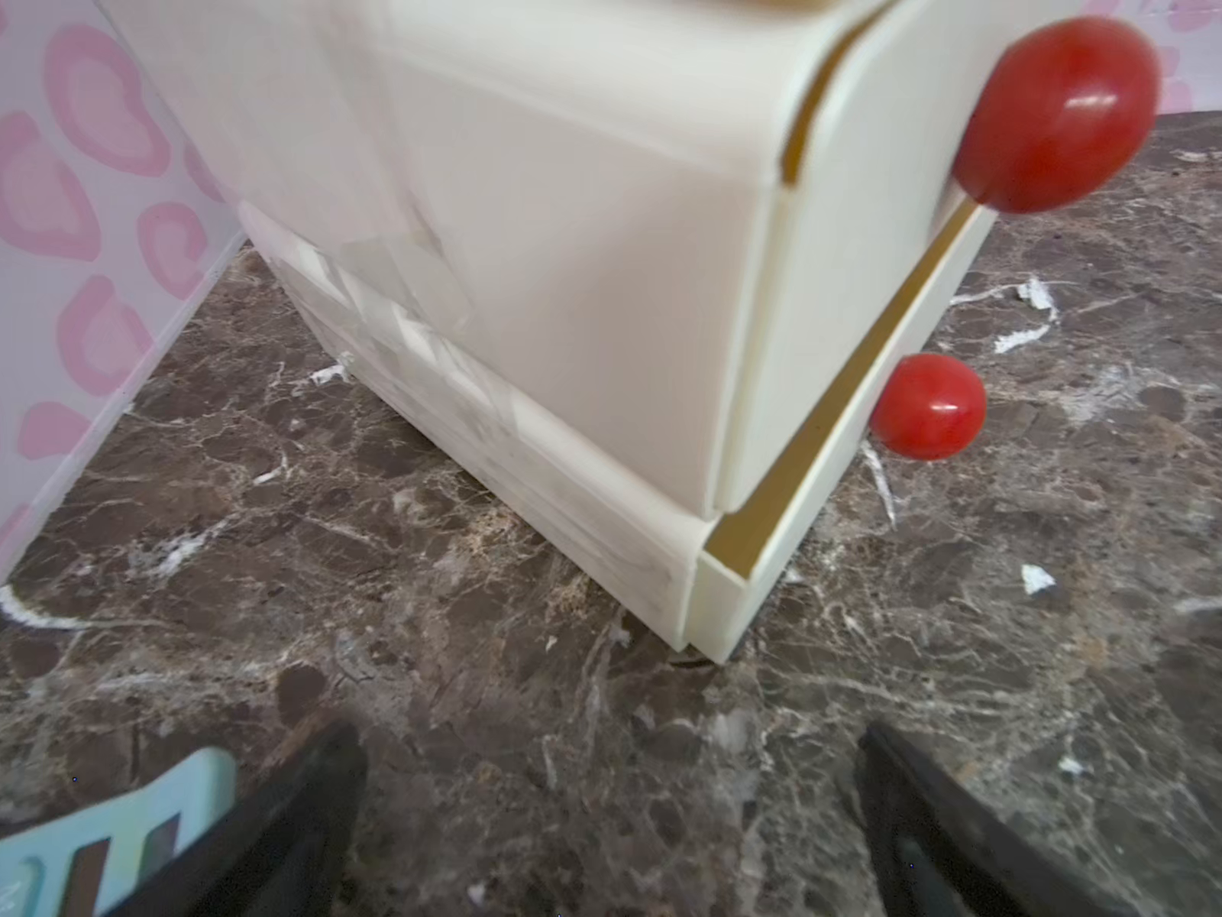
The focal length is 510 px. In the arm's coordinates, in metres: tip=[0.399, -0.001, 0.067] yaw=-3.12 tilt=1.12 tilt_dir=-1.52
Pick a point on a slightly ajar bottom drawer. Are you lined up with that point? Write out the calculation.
Slightly ajar bottom drawer: at (753, 542)
Where the gripper would land if it went straight down: (620, 789)
Offset right in the image ≈ 0.030 m
Offset up in the image ≈ 0.031 m
Image right, in the arm's axes = (cos(yaw), sin(yaw)) = (cos(-3.12), sin(-3.12)) = (-1.000, -0.022)
Image up, in the arm's axes = (-sin(yaw), cos(yaw)) = (0.022, -1.000)
Move = offset right × image right + offset up × image up = 0.030 × (-1.000, -0.022) + 0.031 × (0.022, -1.000) = (-0.029, -0.032) m
New position = tip + move = (0.399, -0.001) + (-0.029, -0.032) = (0.370, -0.033) m
Length of the move = √((-0.029)² + (-0.032)²) = 0.043 m
Lined up (within 0.02 m)? 0.043 ≥ 0.02, so no
